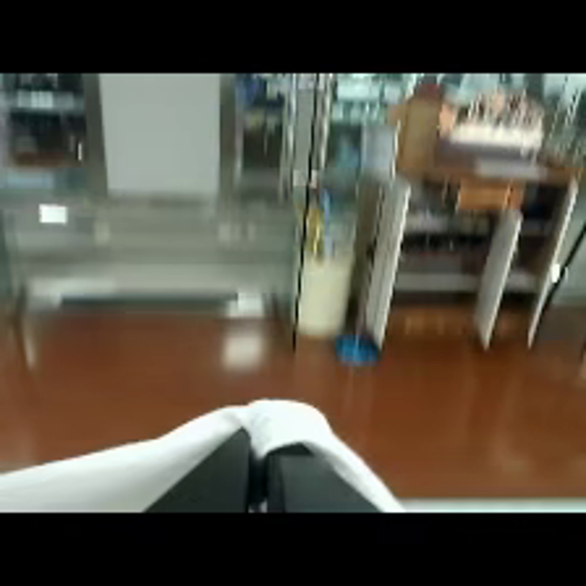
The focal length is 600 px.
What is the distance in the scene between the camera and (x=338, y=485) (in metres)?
0.145

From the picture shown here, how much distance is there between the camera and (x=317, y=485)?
0.145 meters

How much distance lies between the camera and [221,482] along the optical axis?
14.7 cm

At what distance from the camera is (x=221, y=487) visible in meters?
0.143
